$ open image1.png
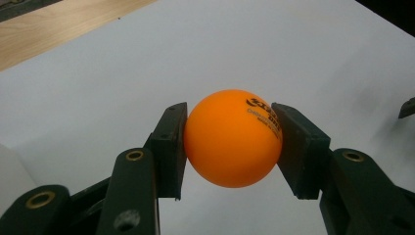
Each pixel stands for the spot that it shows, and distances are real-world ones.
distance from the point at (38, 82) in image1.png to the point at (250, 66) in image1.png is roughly 270 millimeters
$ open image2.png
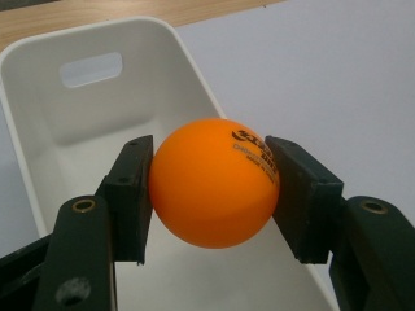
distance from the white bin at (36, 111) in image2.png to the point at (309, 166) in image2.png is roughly 170 millimeters
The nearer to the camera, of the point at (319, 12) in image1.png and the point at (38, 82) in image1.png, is the point at (38, 82) in image1.png.
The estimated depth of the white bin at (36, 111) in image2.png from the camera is 173 millimeters.
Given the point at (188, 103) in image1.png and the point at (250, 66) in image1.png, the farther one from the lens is the point at (250, 66) in image1.png.
